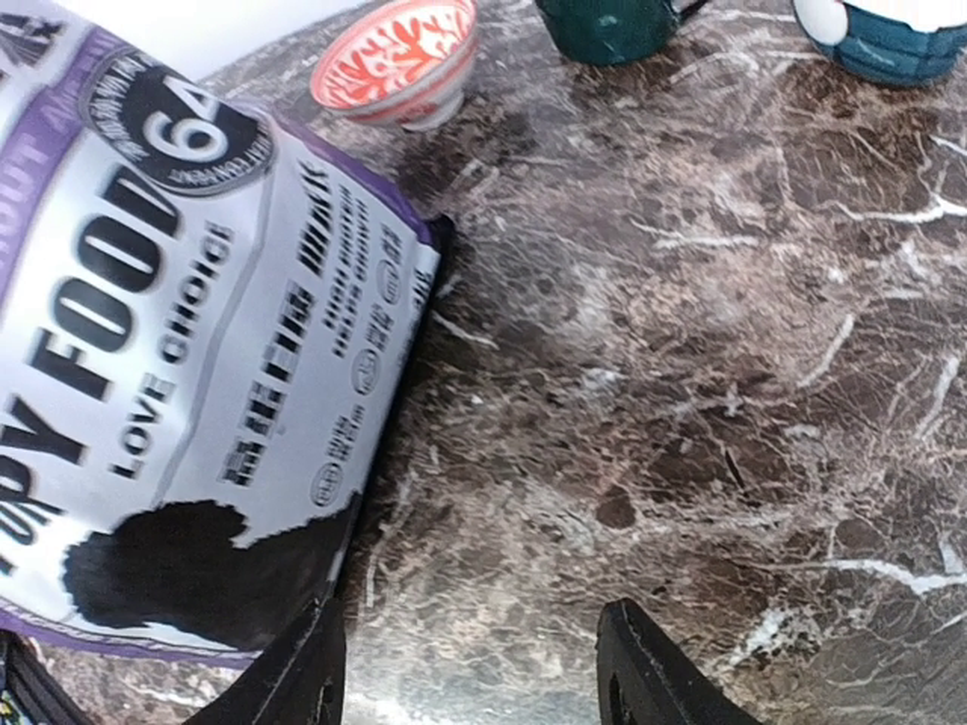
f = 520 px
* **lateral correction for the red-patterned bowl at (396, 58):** left
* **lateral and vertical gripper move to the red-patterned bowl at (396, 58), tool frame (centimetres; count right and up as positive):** [-5.3, 14.4]
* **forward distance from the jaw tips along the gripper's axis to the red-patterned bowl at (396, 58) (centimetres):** 32.1
